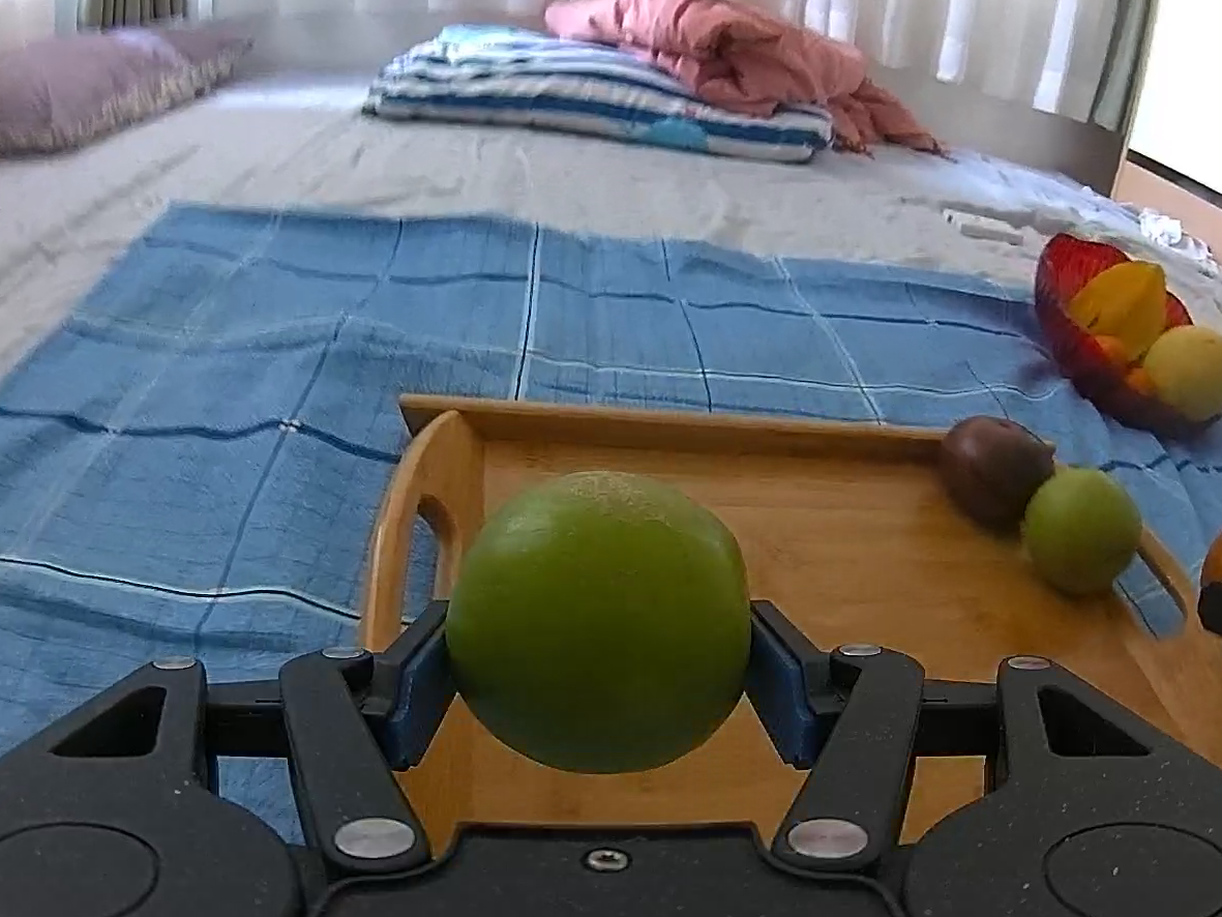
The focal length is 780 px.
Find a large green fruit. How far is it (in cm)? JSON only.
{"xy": [597, 617], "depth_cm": 11.8}
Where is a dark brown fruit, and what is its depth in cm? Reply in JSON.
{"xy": [993, 467], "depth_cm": 35.8}
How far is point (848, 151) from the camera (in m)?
1.282
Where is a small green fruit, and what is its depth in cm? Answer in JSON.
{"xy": [1081, 529], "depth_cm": 30.7}
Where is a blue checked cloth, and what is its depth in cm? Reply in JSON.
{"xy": [248, 356], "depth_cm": 41.4}
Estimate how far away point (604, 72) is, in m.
1.081
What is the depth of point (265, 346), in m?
0.422
